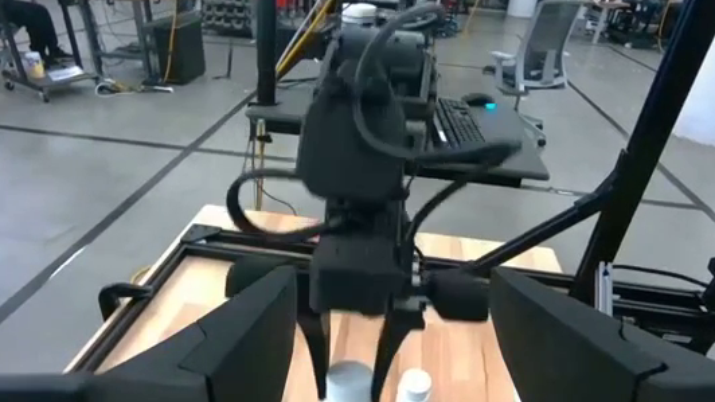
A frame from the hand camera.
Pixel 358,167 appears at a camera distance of 0.25 m.
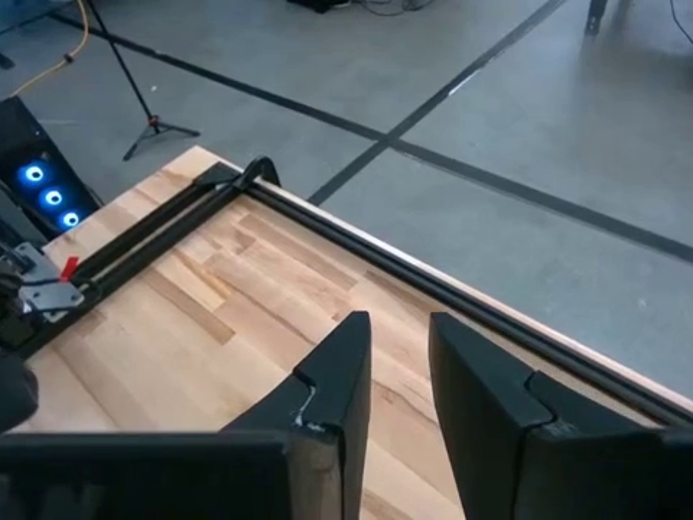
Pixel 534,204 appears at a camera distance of 1.89 m.
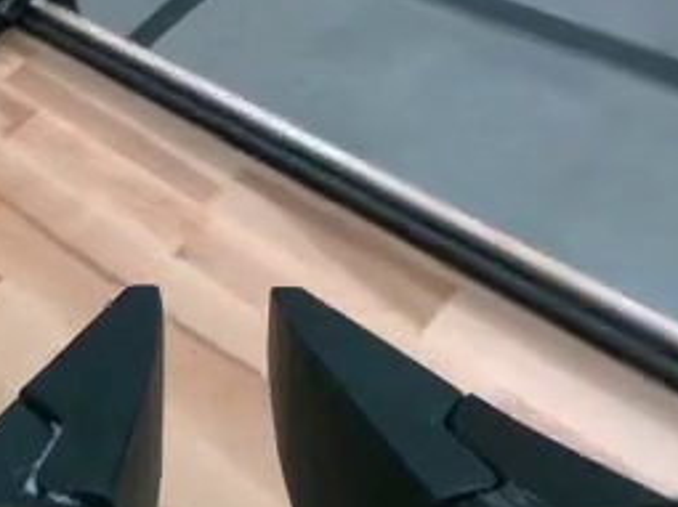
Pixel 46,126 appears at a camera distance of 0.66 m.
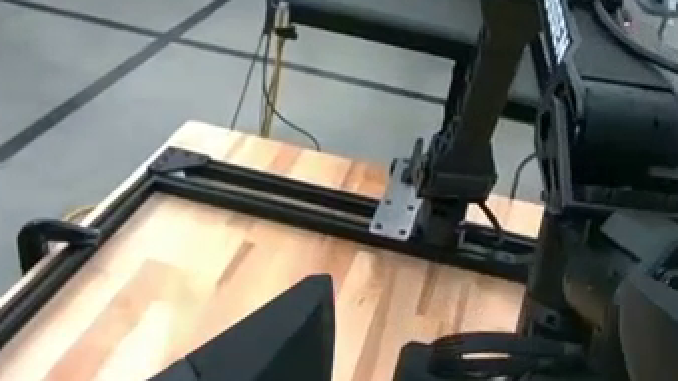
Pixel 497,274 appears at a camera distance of 0.78 m.
